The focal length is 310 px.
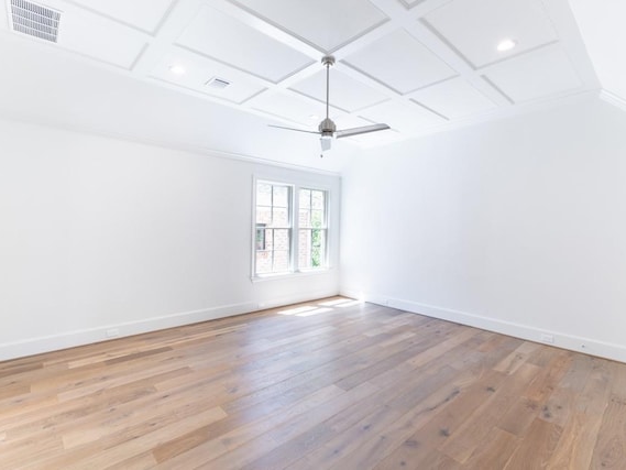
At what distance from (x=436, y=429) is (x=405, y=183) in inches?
156

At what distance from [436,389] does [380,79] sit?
3.12 meters

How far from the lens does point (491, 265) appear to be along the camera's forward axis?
434 cm

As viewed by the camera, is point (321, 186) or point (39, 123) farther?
point (321, 186)

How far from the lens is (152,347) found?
3.78 meters

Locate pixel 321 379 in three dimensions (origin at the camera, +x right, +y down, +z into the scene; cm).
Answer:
(9, 138, 299)

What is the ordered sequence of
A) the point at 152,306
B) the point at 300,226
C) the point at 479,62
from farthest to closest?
1. the point at 300,226
2. the point at 152,306
3. the point at 479,62

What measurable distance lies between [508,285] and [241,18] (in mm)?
4347

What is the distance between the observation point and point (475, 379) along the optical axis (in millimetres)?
2977

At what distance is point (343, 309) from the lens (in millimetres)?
5487

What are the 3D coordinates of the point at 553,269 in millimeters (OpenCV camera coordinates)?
(2990, 423, 3792)

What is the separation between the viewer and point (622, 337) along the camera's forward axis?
3.34 meters

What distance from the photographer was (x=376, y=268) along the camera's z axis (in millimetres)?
5867

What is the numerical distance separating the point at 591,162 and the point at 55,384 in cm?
599

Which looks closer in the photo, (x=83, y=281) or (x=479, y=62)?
(x=479, y=62)

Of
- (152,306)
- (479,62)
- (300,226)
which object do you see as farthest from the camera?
(300,226)

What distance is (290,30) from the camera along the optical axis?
8.27 ft

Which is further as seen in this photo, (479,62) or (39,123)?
(39,123)

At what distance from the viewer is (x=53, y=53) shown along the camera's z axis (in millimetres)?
2884

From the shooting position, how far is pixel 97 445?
6.88 feet

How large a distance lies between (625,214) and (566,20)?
2284mm

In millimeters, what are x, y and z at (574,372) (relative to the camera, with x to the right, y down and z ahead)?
(2672, 1402, 3113)

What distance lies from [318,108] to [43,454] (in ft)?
13.4
